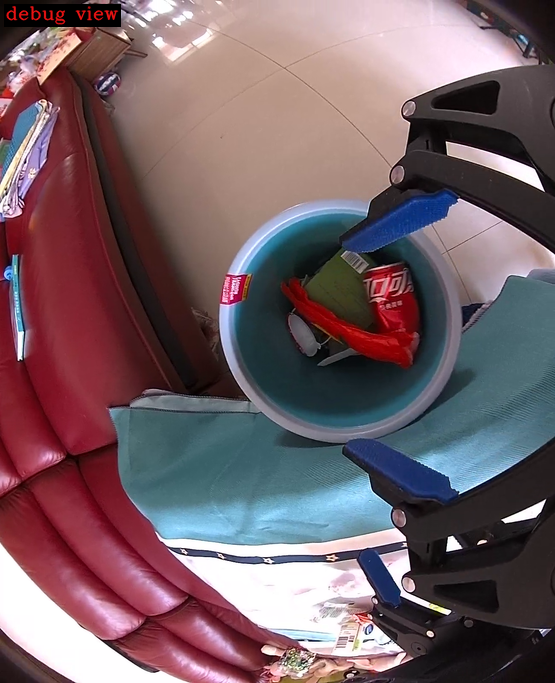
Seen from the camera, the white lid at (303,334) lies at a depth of 37.7 cm.
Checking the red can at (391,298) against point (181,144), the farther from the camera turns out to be point (181,144).
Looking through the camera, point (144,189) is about 72.9 cm away.
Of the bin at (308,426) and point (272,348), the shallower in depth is the bin at (308,426).
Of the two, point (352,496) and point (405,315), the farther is point (405,315).
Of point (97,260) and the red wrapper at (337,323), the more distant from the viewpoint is point (97,260).
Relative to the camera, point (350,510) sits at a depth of 19.9 cm.
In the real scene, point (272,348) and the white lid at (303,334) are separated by 7.0 cm, point to point.
